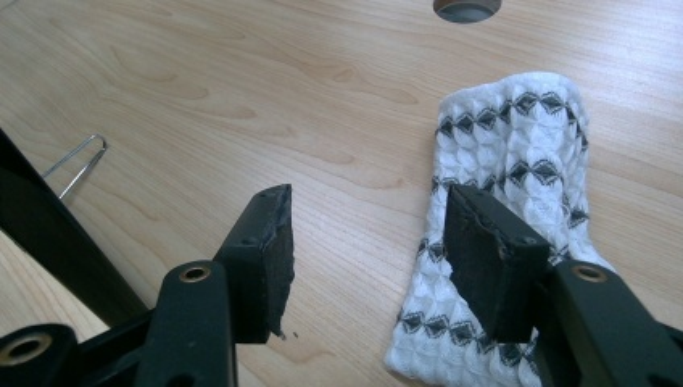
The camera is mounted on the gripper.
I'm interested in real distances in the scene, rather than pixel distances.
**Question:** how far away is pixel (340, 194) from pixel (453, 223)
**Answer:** 11.3 centimeters or so.

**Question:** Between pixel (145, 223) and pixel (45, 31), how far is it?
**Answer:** Somewhere around 29.8 centimeters.

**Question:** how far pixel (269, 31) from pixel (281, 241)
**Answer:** Roughly 25.8 centimeters.

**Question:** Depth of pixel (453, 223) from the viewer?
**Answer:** 9.5 centimeters.

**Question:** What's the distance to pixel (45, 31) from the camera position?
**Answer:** It's 36.1 centimeters away.

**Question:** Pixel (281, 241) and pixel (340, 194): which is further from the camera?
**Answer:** Pixel (340, 194), it's more distant.

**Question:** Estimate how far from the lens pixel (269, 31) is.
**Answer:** Pixel (269, 31) sits about 29.1 centimeters away.

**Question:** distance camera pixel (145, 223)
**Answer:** The depth is 21.8 centimeters.

